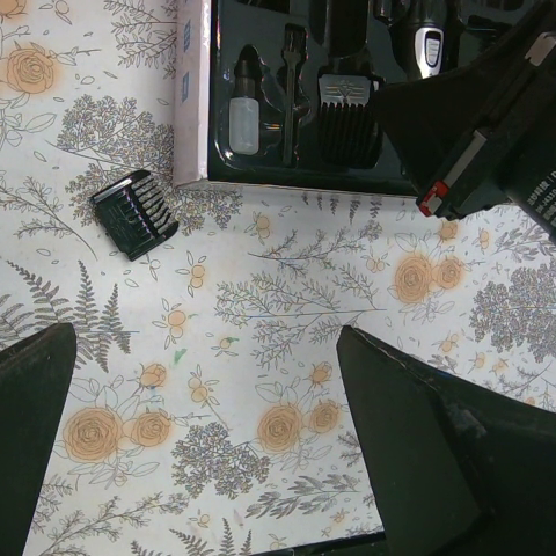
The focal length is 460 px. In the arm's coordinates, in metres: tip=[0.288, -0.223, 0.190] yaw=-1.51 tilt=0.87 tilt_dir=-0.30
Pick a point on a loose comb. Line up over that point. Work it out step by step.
Loose comb: pixel (136, 213)
Spot straight below the gripper: (113, 289)
Offset right in the image ≈ 0.013 m
Offset up in the image ≈ 0.050 m
Image right, in the arm's axes = (cos(yaw), sin(yaw)) = (cos(-1.51), sin(-1.51)) = (0.061, -0.998)
Image up, in the arm's axes = (-sin(yaw), cos(yaw)) = (0.998, 0.061)
Move = offset right × image right + offset up × image up = 0.013 × (0.061, -0.998) + 0.050 × (0.998, 0.061) = (0.051, -0.010) m
Target = tip + move = (0.288, -0.223) + (0.051, -0.010) = (0.339, -0.233) m
Distance to move = √(0.051² + (-0.010)²) = 0.052 m
Lined up before moving (within 0.02 m)? 0.052 ≥ 0.02, so no
